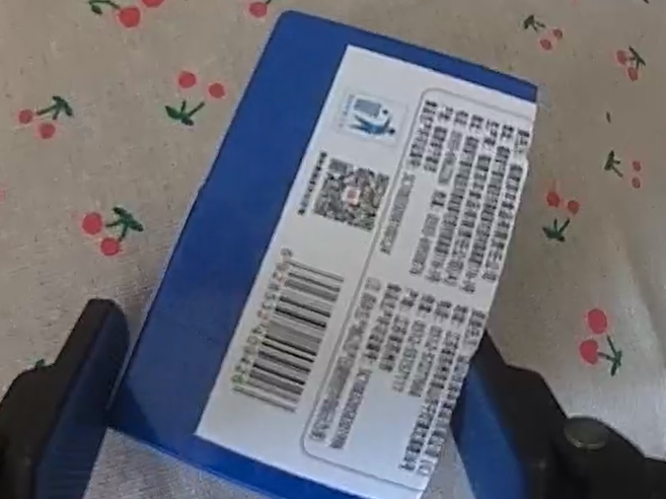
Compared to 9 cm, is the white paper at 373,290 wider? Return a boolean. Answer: false
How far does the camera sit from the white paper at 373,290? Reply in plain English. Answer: From where the picture was taken, the white paper at 373,290 is about 10.6 cm away.
